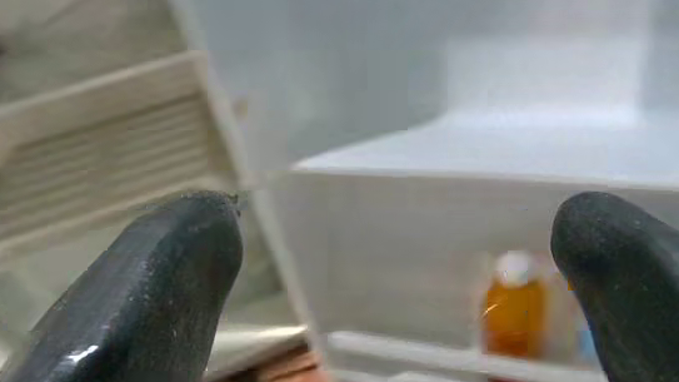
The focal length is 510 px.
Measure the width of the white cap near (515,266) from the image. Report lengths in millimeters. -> 39 millimeters
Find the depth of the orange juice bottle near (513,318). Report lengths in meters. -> 0.496 meters
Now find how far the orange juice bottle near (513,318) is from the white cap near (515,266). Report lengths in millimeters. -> 57 millimeters
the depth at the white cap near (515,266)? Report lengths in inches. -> 18.8 inches
